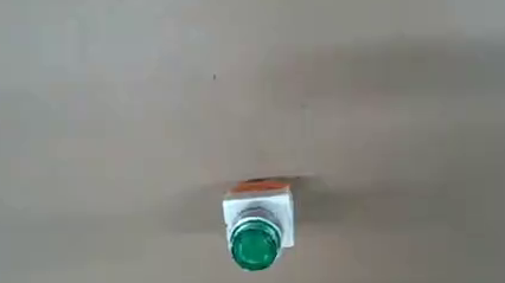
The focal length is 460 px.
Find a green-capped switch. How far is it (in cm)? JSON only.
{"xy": [255, 235], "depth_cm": 21.8}
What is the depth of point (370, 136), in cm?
28.2
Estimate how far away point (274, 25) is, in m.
0.268
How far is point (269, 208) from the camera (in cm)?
24.3
